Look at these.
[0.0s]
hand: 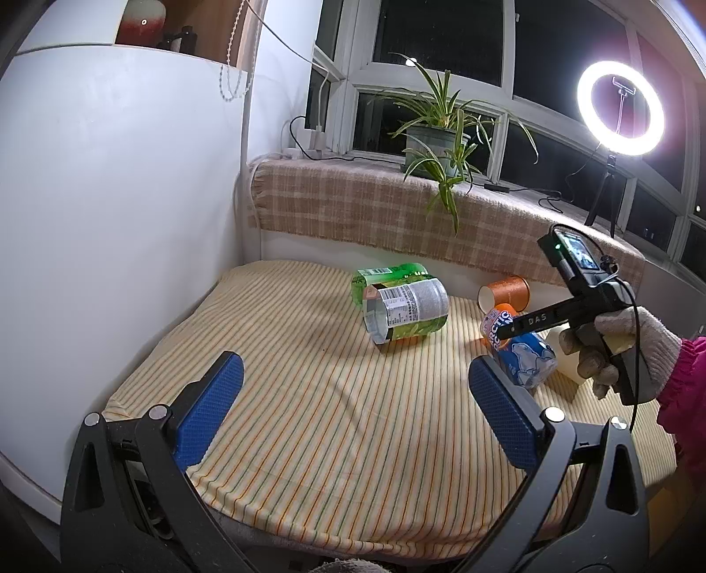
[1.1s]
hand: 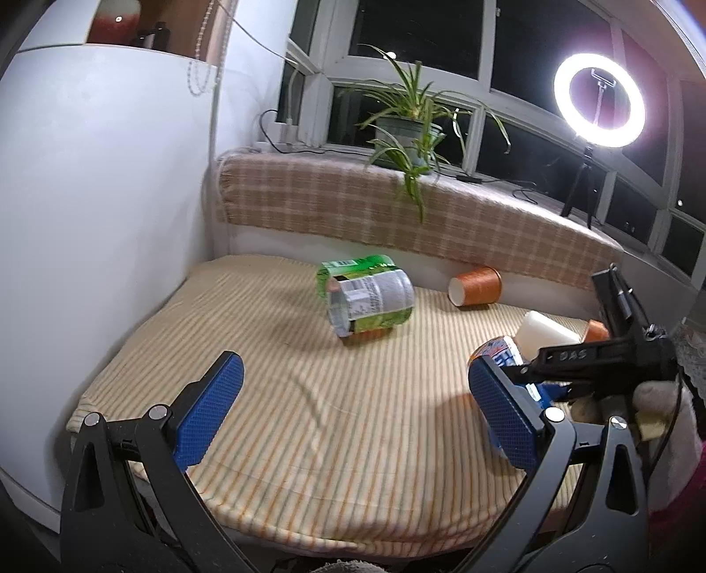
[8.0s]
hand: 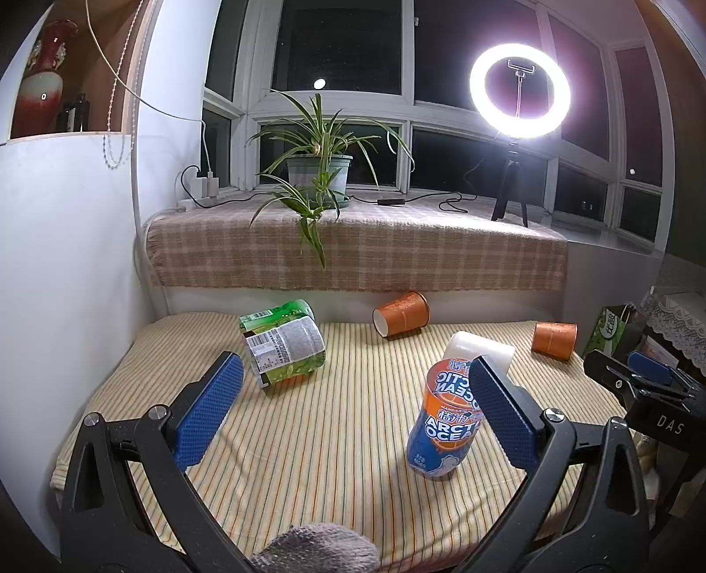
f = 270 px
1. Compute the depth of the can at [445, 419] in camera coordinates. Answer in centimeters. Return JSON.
{"estimate_cm": 18.6}
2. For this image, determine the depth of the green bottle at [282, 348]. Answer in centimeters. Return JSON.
{"estimate_cm": 32.1}
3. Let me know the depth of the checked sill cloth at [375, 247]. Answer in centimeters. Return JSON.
{"estimate_cm": 47.0}
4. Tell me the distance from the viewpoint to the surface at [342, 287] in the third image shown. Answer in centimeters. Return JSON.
{"estimate_cm": 49.8}
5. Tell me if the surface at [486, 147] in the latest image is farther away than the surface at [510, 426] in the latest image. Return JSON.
{"estimate": true}
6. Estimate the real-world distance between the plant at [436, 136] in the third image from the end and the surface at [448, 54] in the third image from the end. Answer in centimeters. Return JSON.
{"estimate_cm": 82.8}
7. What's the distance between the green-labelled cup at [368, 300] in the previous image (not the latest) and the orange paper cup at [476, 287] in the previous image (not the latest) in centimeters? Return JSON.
{"estimate_cm": 22.1}
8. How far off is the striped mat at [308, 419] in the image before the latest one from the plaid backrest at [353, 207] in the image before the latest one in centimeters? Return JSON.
{"estimate_cm": 34.7}
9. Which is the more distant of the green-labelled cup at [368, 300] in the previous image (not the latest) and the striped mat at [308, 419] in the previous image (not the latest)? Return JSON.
{"estimate": "green-labelled cup"}
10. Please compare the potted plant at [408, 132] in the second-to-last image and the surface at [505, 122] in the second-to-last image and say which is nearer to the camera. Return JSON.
{"estimate": "potted plant at [408, 132] in the second-to-last image"}
